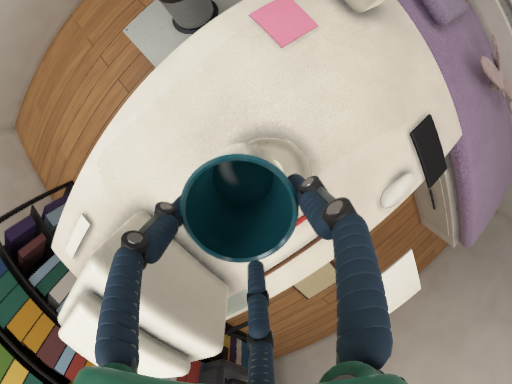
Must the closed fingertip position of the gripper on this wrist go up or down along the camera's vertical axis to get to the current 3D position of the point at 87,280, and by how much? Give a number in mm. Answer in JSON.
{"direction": "down", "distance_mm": 117}

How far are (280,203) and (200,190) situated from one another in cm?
7.0

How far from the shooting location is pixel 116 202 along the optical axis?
39.9cm

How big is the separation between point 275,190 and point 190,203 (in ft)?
0.306

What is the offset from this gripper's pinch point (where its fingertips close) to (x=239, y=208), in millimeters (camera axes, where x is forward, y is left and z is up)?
(59, 10, 9)

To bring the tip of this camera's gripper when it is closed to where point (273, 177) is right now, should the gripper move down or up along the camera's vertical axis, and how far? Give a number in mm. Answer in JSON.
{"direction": "up", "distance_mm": 43}

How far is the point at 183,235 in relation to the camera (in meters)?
0.430

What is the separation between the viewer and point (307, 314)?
5.139ft

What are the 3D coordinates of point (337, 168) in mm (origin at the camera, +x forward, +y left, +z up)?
(391, -169, 49)

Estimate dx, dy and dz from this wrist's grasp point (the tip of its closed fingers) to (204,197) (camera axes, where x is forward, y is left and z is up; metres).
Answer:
(0.015, 0.038, 0.022)

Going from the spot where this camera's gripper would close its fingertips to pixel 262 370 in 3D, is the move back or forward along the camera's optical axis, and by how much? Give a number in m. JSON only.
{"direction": "back", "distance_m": 0.083}

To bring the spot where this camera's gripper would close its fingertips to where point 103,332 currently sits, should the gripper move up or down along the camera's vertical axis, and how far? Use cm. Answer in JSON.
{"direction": "down", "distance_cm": 1.8}

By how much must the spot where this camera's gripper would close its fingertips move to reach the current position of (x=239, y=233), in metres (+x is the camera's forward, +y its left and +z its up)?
(0.010, 0.006, -0.009)

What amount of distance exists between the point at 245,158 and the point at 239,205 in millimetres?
119

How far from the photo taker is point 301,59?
318 millimetres

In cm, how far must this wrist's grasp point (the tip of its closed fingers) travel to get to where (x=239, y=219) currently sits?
3.6

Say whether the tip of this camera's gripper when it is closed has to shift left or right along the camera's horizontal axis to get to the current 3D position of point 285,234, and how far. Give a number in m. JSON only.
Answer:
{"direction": "right", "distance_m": 0.029}

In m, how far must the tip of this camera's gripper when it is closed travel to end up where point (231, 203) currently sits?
0.068

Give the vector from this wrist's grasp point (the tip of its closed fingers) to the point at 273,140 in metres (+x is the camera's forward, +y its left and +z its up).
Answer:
(0.164, -0.038, 0.114)

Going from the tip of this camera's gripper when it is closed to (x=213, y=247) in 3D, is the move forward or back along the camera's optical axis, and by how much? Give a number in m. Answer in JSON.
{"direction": "back", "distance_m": 0.021}
